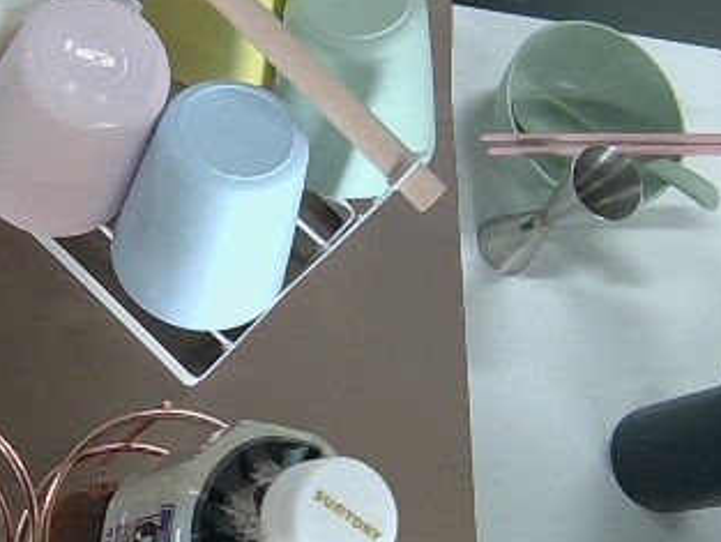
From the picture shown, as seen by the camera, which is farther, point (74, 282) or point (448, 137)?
point (448, 137)

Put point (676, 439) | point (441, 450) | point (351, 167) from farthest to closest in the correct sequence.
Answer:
point (676, 439) > point (441, 450) > point (351, 167)

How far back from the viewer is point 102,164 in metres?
0.398

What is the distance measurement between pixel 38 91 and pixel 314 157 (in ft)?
0.449

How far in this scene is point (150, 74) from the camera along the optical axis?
0.386 metres

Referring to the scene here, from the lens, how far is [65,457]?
49.1 cm

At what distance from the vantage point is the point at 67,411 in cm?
49.8

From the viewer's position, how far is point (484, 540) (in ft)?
2.208

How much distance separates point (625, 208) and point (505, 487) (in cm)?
18.7

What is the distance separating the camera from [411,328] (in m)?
0.581

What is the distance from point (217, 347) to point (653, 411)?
0.317 meters

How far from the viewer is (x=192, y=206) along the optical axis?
39.1 cm

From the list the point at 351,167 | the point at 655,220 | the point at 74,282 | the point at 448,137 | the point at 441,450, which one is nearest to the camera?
the point at 351,167

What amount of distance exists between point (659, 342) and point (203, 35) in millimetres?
438

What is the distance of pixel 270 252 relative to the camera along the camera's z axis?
1.375ft

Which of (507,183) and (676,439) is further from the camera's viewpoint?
(507,183)

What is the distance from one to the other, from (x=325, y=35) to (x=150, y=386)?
196 mm

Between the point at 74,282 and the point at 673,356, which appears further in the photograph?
the point at 673,356

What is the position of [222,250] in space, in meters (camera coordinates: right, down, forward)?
(-0.052, -0.008, 0.405)

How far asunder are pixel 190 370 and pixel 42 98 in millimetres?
189

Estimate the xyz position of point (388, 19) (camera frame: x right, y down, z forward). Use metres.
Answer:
(0.010, -0.097, 0.427)

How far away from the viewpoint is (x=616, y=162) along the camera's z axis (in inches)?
25.65

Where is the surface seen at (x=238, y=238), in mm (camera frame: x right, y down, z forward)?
(-46, -12, 401)
